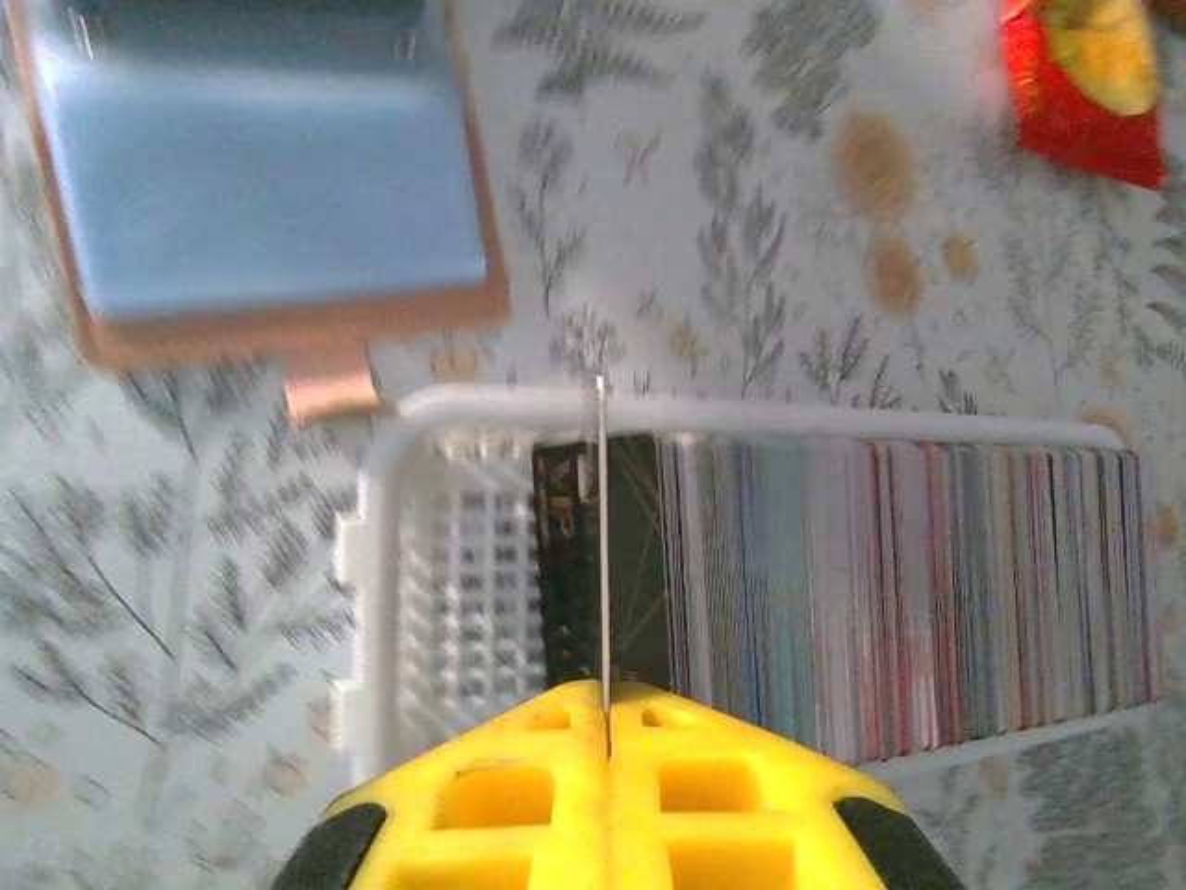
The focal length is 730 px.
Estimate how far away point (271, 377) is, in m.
0.184
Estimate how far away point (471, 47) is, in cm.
20.9
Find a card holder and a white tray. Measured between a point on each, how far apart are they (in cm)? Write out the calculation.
Card holder: at (258, 167), depth ≈ 17.6 cm
White tray: at (390, 557), depth ≈ 19.1 cm
Gap across the image ≈ 10.2 cm
Depth gap = 19.1 - 17.6 = 1.5 cm
Straight-line distance = √(gap across the image² + depth gap²) = √(10.2² + 1.5²) = 10.3 cm
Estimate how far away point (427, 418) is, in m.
0.200
